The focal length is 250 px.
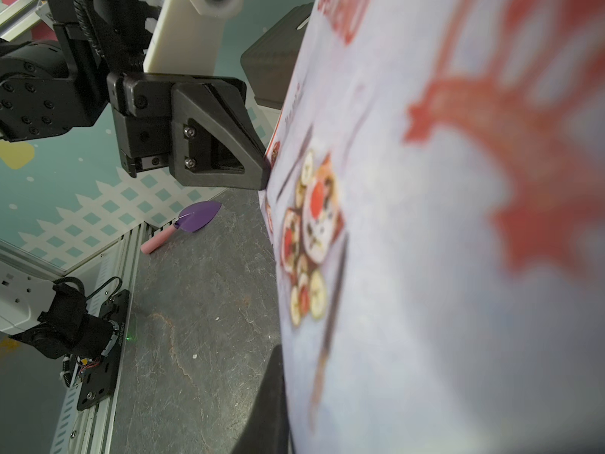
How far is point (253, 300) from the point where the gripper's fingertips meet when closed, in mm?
339

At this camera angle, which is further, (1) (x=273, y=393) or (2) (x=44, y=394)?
(2) (x=44, y=394)

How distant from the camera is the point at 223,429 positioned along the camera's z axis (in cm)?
32.7

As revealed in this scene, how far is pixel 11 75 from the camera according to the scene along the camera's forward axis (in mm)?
187

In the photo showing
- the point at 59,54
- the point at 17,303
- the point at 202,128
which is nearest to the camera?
the point at 202,128

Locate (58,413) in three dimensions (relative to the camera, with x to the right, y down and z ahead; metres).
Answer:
(-0.443, 0.315, 0.442)

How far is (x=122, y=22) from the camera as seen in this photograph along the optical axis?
179mm

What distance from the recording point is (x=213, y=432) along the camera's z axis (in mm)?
330

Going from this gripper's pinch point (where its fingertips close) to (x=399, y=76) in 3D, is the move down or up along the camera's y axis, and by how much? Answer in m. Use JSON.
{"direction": "up", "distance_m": 0.077}

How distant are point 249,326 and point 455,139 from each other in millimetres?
402

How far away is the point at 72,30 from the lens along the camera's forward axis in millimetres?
173

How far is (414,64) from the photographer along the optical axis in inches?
1.94

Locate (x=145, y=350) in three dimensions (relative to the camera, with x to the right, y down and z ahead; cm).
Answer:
(-28.4, 20.7, 44.7)

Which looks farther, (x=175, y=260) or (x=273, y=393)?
(x=175, y=260)

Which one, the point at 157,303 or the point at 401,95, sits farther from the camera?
the point at 157,303

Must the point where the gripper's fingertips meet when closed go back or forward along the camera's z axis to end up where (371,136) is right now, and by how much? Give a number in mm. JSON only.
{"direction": "back", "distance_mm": 43}

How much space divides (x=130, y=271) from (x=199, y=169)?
54.9 centimetres

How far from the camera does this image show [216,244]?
0.538 meters

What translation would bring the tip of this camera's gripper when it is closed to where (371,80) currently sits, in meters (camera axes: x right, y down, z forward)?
(0.020, -0.079, -0.039)

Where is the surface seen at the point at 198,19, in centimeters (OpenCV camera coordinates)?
(-6.7, -12.4, 15.6)

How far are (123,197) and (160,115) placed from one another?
597mm

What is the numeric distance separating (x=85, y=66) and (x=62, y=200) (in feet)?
1.869

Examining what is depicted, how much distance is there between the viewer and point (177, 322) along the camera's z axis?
0.458 metres

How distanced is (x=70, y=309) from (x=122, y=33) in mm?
429

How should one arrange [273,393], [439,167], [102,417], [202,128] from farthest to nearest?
[102,417]
[202,128]
[273,393]
[439,167]

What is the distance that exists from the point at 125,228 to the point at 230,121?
695mm

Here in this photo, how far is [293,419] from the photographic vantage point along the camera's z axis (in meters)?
0.065
